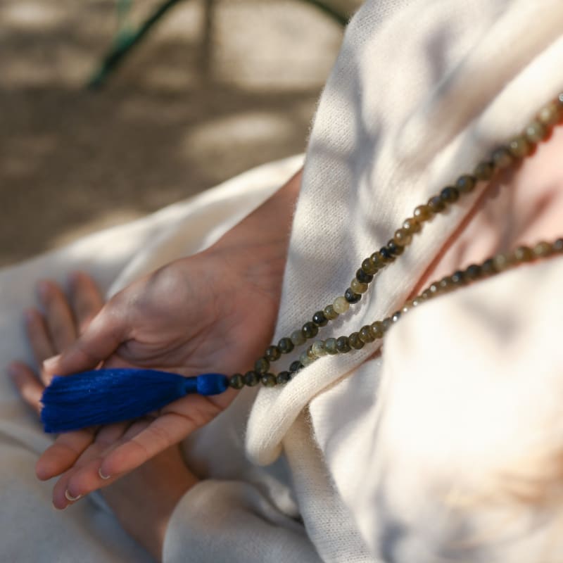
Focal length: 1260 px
the blue tassel span across	23 mm
the blue tassel depth (from camera)	558 mm
the blue tassel long side	83 mm
